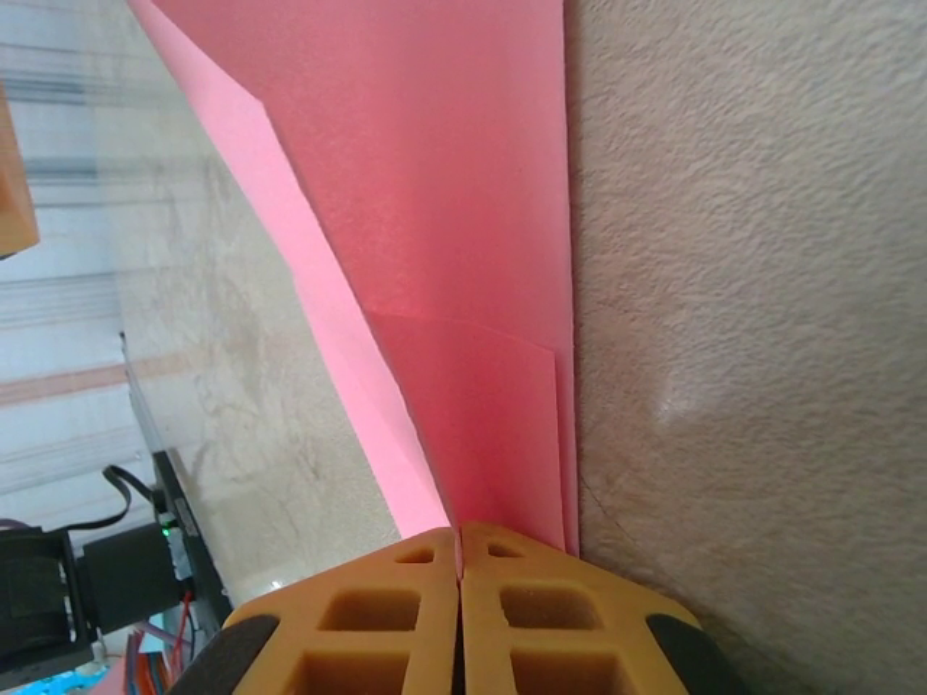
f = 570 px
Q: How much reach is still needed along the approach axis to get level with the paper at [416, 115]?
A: Close to 2.8 cm.
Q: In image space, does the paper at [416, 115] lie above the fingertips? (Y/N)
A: Y.
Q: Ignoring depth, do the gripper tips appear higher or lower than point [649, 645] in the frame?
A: In the frame, the gripper tips appear higher than point [649, 645].
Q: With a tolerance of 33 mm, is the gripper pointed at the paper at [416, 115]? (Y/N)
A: N.
